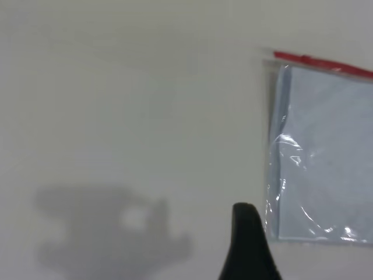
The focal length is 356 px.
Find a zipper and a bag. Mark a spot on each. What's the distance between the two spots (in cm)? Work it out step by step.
Zipper: pixel (326, 65), depth ≈ 49.3 cm
Bag: pixel (326, 151), depth ≈ 47.3 cm
Gap in the image plane ≈ 11.8 cm
Depth gap = 49.3 - 47.3 = 2.0 cm
Total distance = √(gap in the image plane² + depth gap²) = √(11.8² + 2.0²) = 12.0 cm
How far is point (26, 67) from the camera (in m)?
0.414
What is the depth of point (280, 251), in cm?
43.6
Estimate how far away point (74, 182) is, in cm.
40.0
